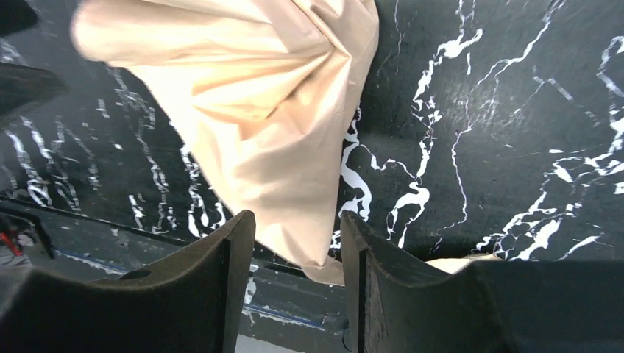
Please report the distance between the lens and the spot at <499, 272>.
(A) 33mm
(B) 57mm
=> (A)
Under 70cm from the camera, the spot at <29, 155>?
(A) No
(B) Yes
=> (B)
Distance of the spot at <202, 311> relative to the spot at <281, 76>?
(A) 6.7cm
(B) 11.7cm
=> (B)
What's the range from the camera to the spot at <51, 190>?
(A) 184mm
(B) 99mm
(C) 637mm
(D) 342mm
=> (D)
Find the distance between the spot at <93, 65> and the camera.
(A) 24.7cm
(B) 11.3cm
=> (A)
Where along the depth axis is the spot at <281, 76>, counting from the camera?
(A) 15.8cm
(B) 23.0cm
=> (A)
